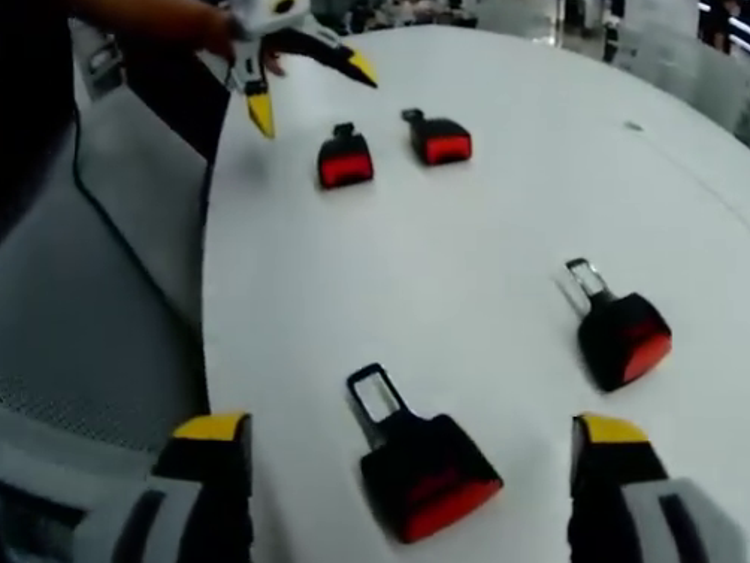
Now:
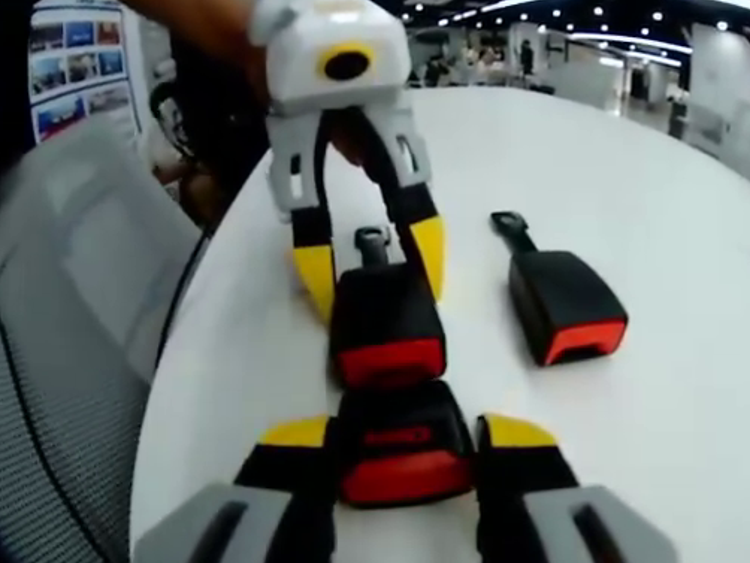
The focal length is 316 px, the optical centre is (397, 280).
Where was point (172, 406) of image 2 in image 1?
[223, 231]
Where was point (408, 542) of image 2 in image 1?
[369, 234]
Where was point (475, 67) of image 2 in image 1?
[401, 7]
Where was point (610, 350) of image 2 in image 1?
[467, 154]
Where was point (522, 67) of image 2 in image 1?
[449, 3]
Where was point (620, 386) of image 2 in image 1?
[478, 171]
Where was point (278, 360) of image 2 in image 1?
[286, 190]
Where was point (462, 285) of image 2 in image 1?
[383, 144]
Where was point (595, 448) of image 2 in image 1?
[462, 193]
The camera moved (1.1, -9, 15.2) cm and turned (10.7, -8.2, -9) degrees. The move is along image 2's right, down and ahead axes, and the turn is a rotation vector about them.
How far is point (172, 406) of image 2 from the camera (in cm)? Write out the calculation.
Same point in image 1: (223, 231)
Lens distortion: too large to triangulate
Depth by eye ≈ 13.8 cm
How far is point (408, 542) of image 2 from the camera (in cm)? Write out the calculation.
Same point in image 1: (369, 234)
Lens distortion: too large to triangulate
Depth by eye ≈ 8.8 cm
